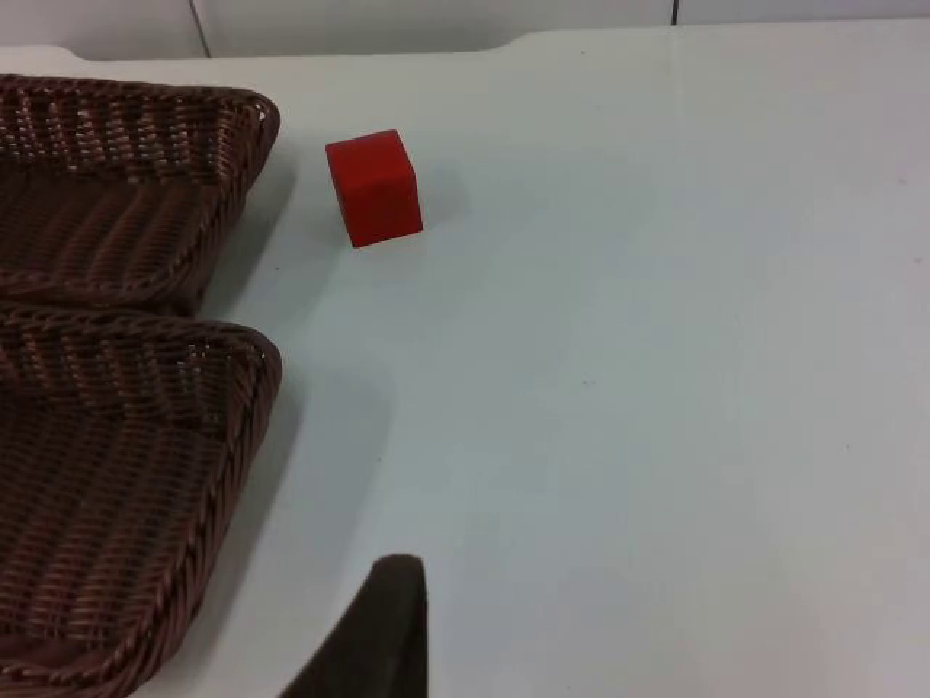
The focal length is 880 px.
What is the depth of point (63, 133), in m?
0.622
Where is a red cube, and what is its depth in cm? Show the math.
Position in the image: (374, 188)
Edges: (363, 136), (389, 239)
Size in the image = √((389 - 363)² + (239 - 136)²) = 106 px
Actual size ≈ 6.8 cm
Depth = focal length · actual size / size in the image = 880 · 6.8 / 106 = 56.5 cm
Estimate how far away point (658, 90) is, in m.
0.668
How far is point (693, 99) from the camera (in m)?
0.657
